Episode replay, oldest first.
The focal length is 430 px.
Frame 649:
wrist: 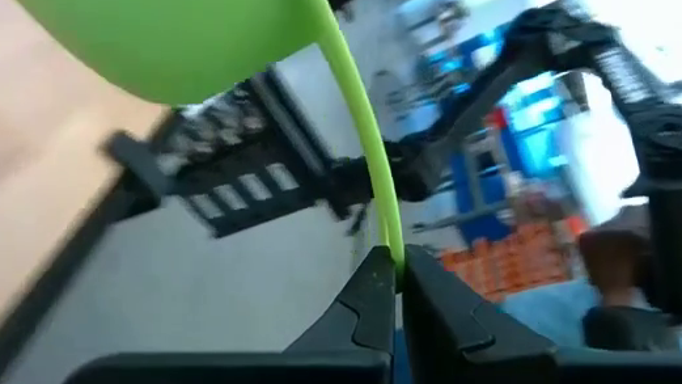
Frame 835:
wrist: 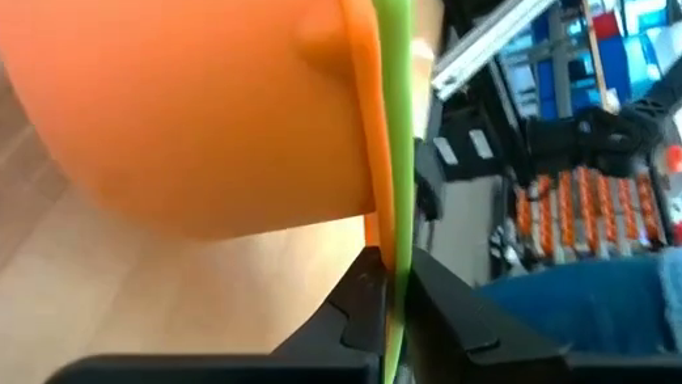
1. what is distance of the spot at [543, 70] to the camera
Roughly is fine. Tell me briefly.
Roughly 419 centimeters.
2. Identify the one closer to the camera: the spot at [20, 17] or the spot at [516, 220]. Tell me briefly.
The spot at [20, 17] is nearer the lens.
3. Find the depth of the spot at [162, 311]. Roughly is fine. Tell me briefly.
11 centimeters, roughly.
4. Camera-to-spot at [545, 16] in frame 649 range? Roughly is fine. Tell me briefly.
Estimated at 52 centimeters.
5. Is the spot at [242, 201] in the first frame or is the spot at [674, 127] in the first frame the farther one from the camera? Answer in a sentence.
The spot at [242, 201] in the first frame is further away.
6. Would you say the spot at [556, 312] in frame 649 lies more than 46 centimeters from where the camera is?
yes
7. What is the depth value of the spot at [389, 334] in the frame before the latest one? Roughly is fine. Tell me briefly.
That's 6 centimeters.
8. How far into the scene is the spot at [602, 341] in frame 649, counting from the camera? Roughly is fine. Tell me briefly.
About 38 centimeters from the camera.
